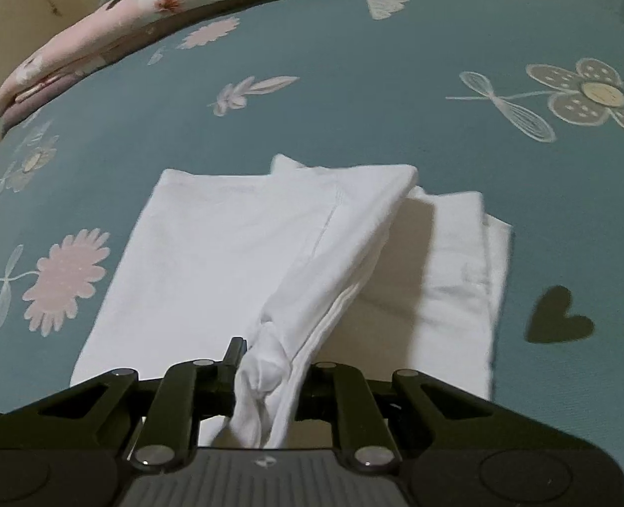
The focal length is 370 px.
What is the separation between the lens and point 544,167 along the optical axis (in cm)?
22.9

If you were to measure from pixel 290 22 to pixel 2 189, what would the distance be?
712 millimetres

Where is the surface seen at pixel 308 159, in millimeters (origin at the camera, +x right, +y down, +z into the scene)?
(-2, -79, 308)

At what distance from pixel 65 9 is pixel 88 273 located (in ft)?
9.593

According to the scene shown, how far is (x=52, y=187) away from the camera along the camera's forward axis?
18.97 inches

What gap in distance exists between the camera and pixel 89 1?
78.68 inches

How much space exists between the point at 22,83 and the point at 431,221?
1.463m

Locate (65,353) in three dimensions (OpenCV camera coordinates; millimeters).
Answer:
(-210, 86, 261)

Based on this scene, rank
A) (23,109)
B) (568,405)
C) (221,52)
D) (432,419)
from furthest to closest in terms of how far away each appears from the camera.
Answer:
(23,109) → (221,52) → (568,405) → (432,419)

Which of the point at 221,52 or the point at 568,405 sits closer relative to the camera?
the point at 568,405

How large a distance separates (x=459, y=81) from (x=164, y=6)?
30.69 inches

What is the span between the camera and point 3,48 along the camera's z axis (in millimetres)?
1447

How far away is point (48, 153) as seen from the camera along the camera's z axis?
0.595 meters

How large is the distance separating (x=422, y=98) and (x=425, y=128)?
50 mm

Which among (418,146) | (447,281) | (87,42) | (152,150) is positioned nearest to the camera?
(447,281)

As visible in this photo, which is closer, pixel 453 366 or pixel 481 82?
pixel 453 366

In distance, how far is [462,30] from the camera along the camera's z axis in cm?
38.0

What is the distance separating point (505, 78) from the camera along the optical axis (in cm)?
30.2

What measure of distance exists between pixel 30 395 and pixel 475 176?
1.350 feet

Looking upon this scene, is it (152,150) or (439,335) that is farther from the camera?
(152,150)

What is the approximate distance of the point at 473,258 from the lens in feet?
0.635

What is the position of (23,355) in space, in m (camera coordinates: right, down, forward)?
(-0.285, 0.102, 0.278)

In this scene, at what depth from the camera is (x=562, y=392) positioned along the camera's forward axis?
0.484 ft
